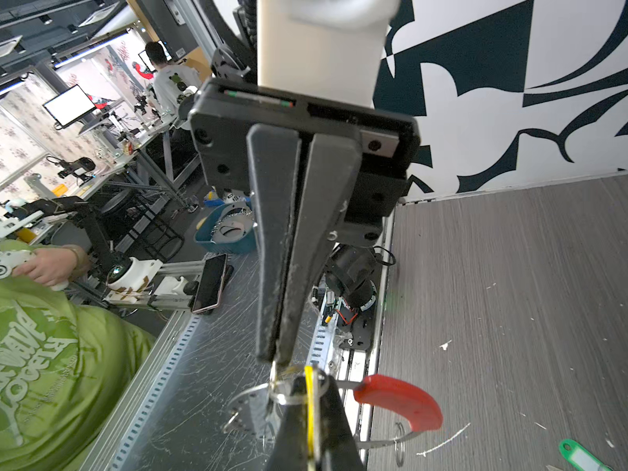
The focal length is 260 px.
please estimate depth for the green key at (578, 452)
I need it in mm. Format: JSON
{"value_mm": 289}
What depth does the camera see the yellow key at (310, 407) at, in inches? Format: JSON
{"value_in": 2.9}
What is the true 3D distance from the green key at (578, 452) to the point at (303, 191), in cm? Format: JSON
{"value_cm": 42.5}
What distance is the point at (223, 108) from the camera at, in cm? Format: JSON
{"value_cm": 10.6}
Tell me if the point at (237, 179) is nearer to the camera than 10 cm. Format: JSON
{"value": false}
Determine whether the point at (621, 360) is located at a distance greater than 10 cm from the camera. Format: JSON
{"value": true}
